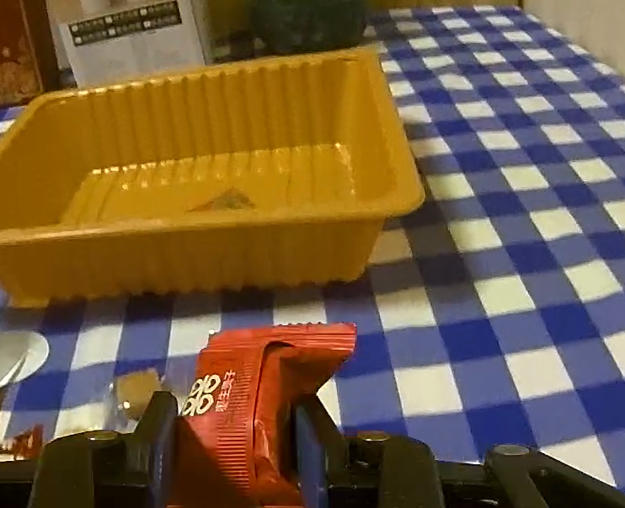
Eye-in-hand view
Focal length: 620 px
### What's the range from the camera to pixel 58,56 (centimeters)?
Approximately 66.1 centimeters.

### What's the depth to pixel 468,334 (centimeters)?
Approximately 31.0 centimeters.

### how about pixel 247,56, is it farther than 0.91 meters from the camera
No.

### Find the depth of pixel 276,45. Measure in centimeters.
Approximately 63.1 centimeters.

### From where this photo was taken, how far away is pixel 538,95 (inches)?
Approximately 20.7 inches.

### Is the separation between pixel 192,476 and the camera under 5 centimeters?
No.

